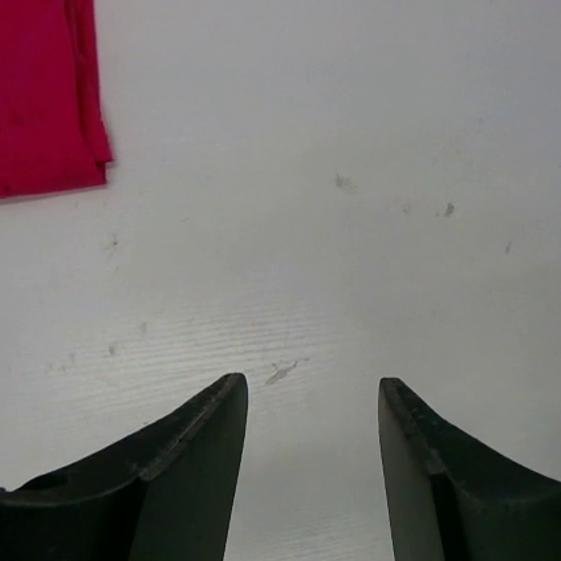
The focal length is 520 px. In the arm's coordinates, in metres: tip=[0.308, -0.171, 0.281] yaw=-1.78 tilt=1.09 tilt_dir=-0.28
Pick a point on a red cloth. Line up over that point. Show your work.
Red cloth: at (8, 125)
Spot straight below the gripper: (279, 416)
Offset right in the image ≈ -0.219 m
Offset up in the image ≈ 0.222 m
Image right, in the arm's axes = (cos(yaw), sin(yaw)) = (cos(-1.78), sin(-1.78)) = (-0.208, -0.978)
Image up, in the arm's axes = (-sin(yaw), cos(yaw)) = (0.978, -0.208)
Move = offset right × image right + offset up × image up = -0.219 × (-0.208, -0.978) + 0.222 × (0.978, -0.208) = (0.263, 0.168) m
New position = tip + move = (0.308, -0.171) + (0.263, 0.168) = (0.571, -0.003) m
Length of the move = √(0.263² + 0.168²) = 0.312 m
Lined up before moving (within 0.02 m)? 0.312 ≥ 0.02, so no
